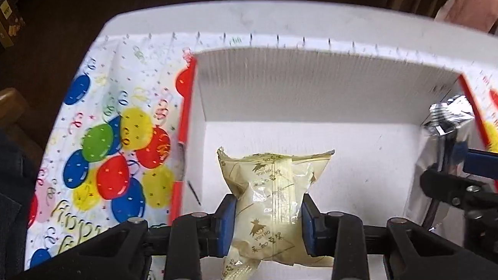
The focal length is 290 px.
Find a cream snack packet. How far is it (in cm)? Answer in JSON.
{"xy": [269, 185], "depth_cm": 14.2}
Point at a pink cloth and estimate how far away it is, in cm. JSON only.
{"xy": [476, 5], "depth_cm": 59.7}
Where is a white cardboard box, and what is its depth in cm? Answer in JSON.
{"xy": [277, 100], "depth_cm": 30.3}
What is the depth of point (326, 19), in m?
0.441
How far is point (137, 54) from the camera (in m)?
0.370
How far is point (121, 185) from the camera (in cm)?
28.2
